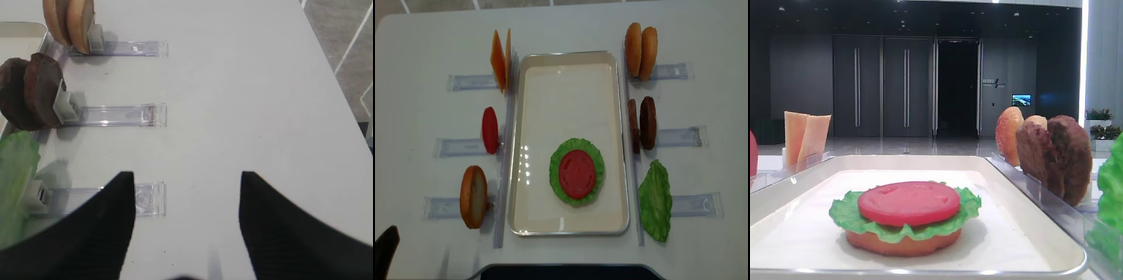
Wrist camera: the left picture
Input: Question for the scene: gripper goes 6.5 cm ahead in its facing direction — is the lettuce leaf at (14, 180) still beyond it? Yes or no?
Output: Yes.
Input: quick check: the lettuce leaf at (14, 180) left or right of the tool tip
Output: left
